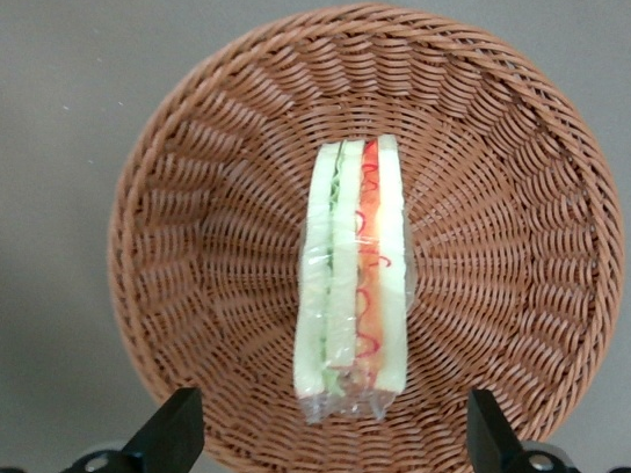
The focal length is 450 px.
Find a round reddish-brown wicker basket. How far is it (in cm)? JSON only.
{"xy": [514, 216], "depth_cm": 29.0}
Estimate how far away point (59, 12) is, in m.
0.282
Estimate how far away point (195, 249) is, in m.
0.293
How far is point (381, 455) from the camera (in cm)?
29.6
